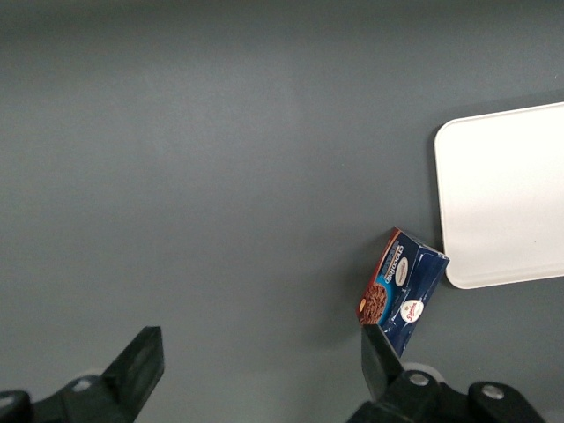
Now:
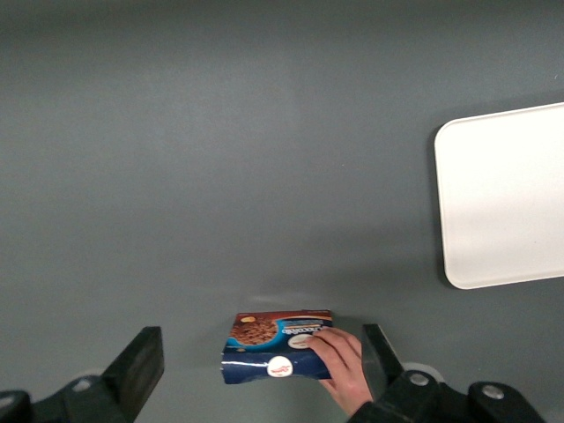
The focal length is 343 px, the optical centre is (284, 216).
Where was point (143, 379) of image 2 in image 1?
on the gripper
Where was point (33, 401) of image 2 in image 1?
on the gripper
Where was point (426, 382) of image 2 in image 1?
on the gripper
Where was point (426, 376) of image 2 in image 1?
on the gripper
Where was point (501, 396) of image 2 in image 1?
on the gripper
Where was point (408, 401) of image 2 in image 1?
on the gripper
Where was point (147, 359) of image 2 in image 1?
on the gripper
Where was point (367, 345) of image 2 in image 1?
on the gripper
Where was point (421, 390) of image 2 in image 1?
on the gripper
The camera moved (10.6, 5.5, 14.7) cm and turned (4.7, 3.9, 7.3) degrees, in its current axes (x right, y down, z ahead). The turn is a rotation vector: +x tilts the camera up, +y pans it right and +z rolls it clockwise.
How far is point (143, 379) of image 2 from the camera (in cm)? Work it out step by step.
In image 1: it moves with the camera, so can't triangulate
Estimated depth: about 12.8 cm
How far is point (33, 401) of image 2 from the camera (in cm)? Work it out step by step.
In image 1: it moves with the camera, so can't triangulate
Estimated depth: about 44.0 cm
